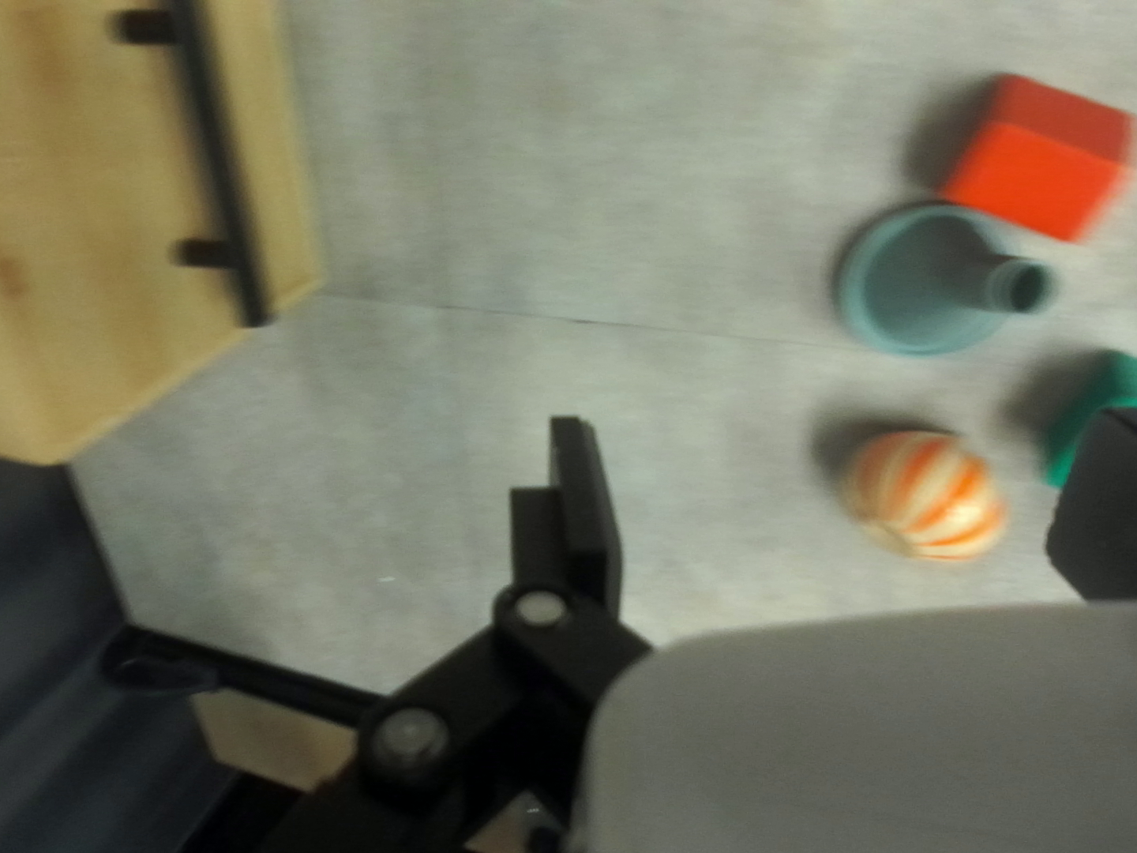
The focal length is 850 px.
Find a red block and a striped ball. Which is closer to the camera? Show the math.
Red block: at (1045, 159), depth ~ 24.0 cm
Striped ball: at (928, 496), depth ~ 29.2 cm
Compare the depths: 24.0 < 29.2
Closer: red block
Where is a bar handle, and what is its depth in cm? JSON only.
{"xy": [218, 159], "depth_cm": 28.6}
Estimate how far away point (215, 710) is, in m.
0.679
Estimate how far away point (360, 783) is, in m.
0.095
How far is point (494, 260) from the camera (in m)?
0.364
